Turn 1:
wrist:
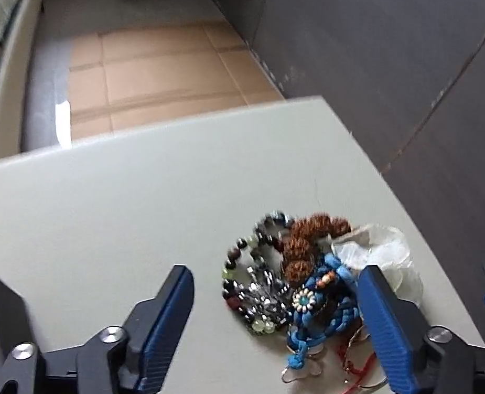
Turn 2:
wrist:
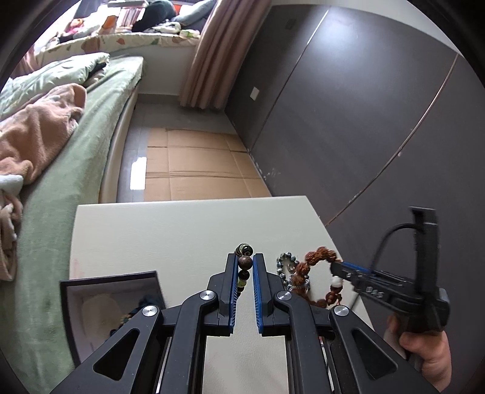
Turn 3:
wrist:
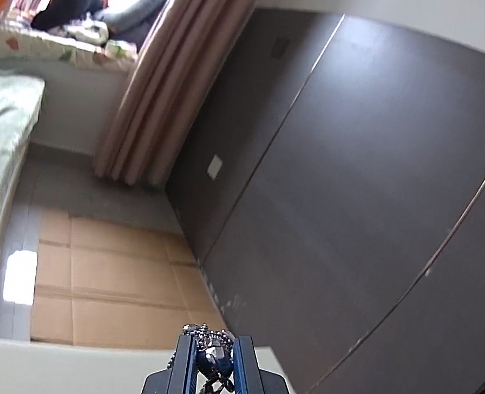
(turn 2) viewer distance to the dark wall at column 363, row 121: 54.7 cm
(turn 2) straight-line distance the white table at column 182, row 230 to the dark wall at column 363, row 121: 72.3 cm
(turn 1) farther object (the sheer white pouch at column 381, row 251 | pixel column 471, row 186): pixel column 471, row 186
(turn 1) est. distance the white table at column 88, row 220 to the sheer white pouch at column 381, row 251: 21.9 cm
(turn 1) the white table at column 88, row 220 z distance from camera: 22.4 cm
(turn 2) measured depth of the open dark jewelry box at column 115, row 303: 13.5 cm
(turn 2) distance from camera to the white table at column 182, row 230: 25.2 cm
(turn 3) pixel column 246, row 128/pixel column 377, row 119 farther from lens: pixel column 246, row 128
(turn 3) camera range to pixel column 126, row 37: 161.2 cm
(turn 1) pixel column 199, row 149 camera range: 28.1 cm
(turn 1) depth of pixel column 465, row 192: 53.1 cm
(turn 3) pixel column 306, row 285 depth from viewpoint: 93.6 cm
